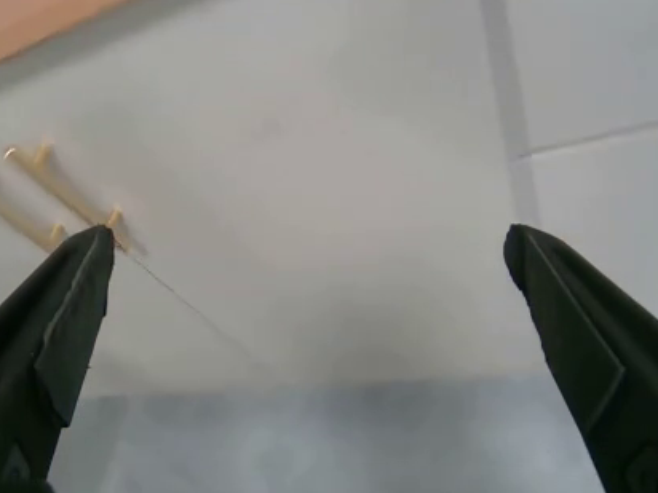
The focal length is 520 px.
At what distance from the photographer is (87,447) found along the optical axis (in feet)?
3.153

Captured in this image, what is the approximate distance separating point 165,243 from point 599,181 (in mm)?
394

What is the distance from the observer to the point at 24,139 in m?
0.416

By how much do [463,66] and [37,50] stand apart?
0.290 m

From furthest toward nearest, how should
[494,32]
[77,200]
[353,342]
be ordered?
[353,342]
[77,200]
[494,32]

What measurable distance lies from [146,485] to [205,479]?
0.463ft

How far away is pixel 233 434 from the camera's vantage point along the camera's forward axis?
3.205 ft

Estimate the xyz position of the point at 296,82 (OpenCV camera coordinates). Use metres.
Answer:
(-0.024, -0.114, 0.360)

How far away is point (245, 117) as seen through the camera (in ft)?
1.269

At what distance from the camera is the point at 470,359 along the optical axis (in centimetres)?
68.8

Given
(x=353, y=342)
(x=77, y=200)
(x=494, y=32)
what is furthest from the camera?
(x=353, y=342)

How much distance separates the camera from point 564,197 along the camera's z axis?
0.441 m

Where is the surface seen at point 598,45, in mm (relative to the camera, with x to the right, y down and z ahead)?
(161, -122, 333)

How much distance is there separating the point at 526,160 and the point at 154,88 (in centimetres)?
28.2

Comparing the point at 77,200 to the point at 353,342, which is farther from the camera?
the point at 353,342

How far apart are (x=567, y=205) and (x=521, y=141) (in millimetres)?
88

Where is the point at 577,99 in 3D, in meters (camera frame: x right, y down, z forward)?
(0.164, -0.098, 0.366)

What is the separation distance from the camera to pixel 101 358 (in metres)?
0.809

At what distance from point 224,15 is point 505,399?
72.2cm

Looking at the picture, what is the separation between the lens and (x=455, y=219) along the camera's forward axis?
1.536 ft

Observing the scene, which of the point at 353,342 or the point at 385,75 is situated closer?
the point at 385,75

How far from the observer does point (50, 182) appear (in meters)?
0.455
